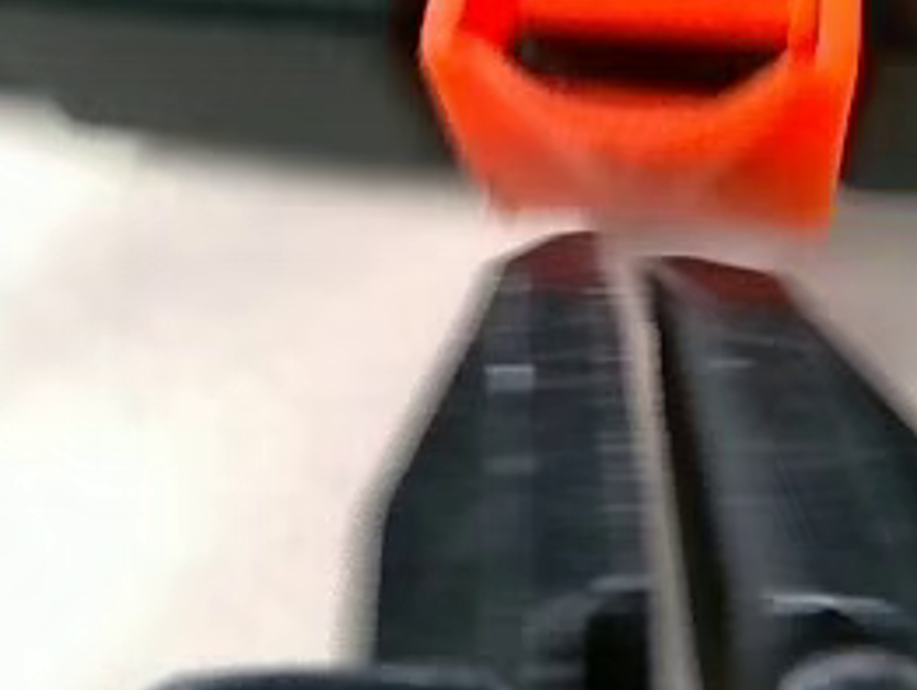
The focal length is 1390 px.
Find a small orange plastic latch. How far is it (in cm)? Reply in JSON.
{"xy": [747, 148], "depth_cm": 10.0}
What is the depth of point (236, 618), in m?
0.111
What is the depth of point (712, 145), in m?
0.100
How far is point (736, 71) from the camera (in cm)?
10.2
